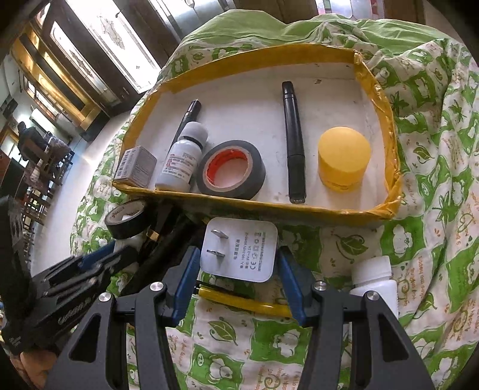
Is the width of the white charger over 3.6in? Write 1 for yes and 0 for no.
0
To put the tape roll at the white charger, which way in the frame must it move? Answer with up or down.
down
Tell me the move, in the camera's own directions (left/right, up/down, forward/back), that brings the tape roll @ (230, 169) to where the yellow-edged tray @ (299, 210) is.
right: 1.7in; down: 1.4in; back: 2.7in
The white charger is fixed. To meet it, should the tape roll go farther from the camera or closer to the camera? Reply with one of those two words.
closer
